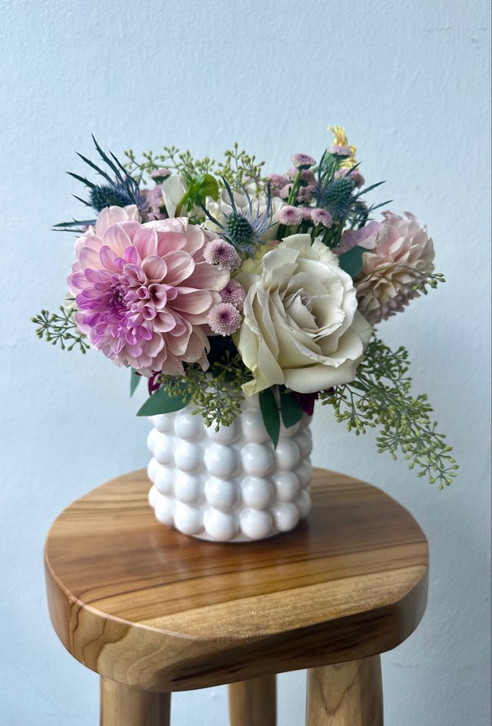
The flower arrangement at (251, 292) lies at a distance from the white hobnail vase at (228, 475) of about 16.4 centimeters.
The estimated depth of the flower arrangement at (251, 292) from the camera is 70.4 centimeters.
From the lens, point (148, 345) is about 70.4 centimeters away.
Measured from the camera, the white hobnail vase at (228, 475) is 79.2 centimeters away.
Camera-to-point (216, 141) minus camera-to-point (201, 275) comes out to 34.7 centimeters.
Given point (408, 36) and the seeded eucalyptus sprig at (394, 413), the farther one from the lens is point (408, 36).
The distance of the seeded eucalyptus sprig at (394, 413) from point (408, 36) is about 49.1 centimeters.
